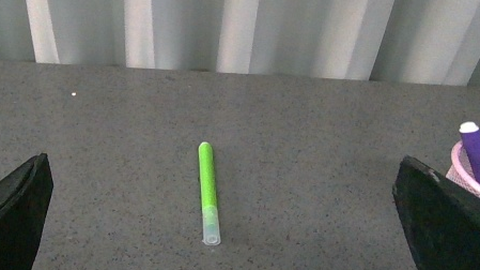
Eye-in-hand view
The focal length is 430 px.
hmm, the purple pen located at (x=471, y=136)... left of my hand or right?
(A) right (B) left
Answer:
A
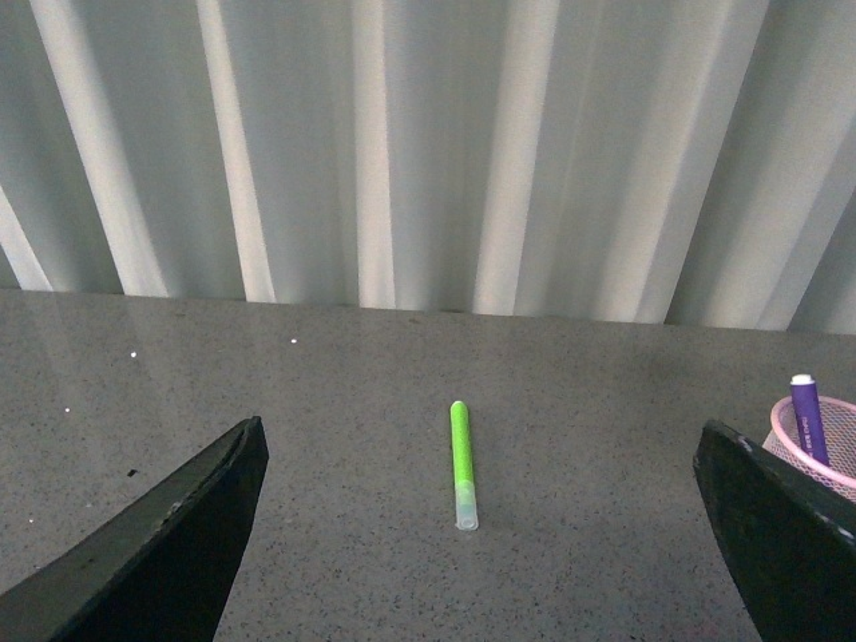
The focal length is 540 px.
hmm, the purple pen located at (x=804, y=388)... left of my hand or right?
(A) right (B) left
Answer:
A
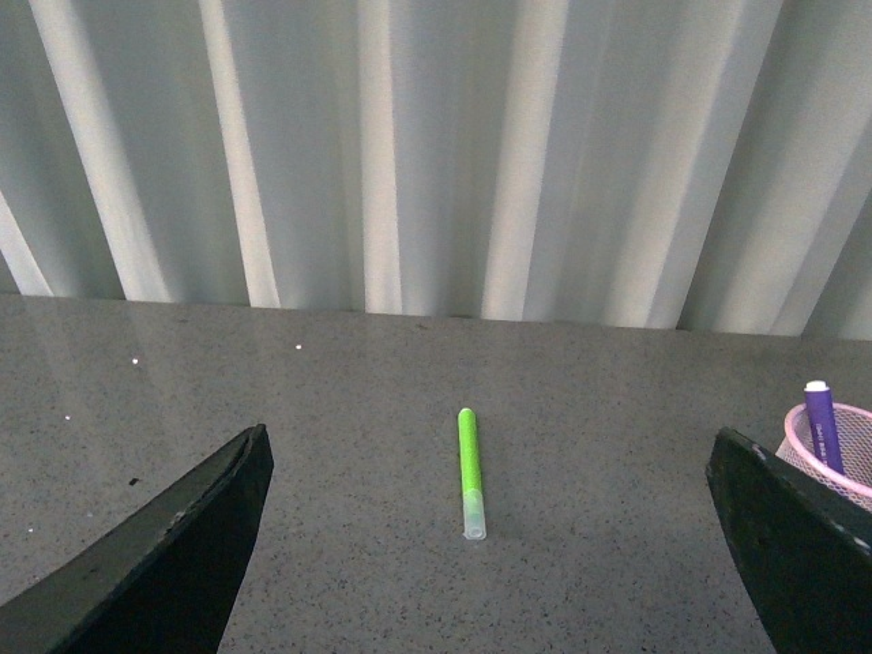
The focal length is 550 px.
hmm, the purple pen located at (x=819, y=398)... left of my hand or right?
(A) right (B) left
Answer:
A
